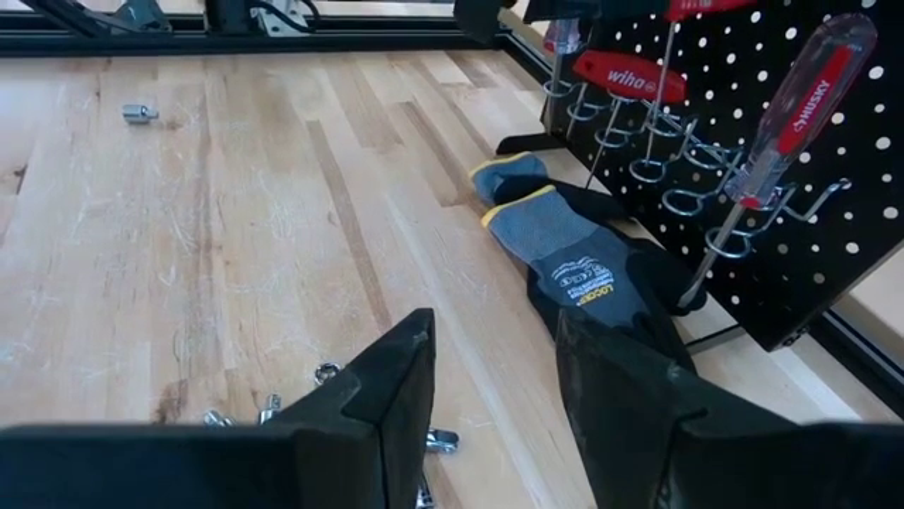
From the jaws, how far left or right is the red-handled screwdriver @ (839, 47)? Something like 15.1 cm right.
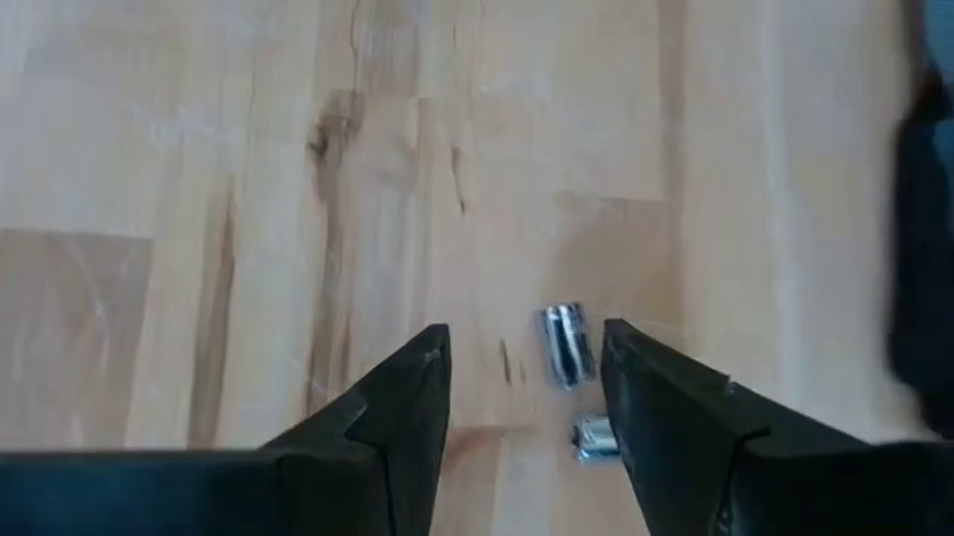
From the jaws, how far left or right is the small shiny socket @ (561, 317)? Something like 1.9 cm right.
